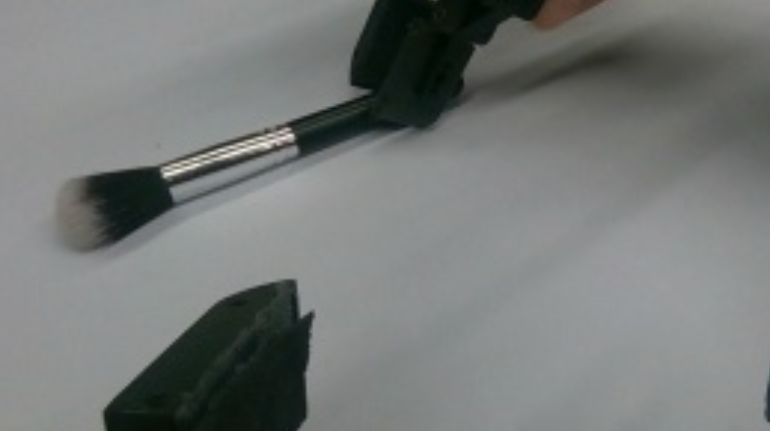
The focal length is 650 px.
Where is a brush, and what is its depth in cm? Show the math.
Pixel: (108, 200)
Edge pixels: (60, 220), (354, 136)
Span in pixels = sqrt((354 - 60)**2 + (220 - 136)**2) = 306 px
Actual span ~ 10.1 cm
Distance = focal length * actual span / span in pixels = 650 * 10.1 / 306 = 21.5 cm
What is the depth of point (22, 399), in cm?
16.9
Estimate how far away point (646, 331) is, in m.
0.20
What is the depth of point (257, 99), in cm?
25.2
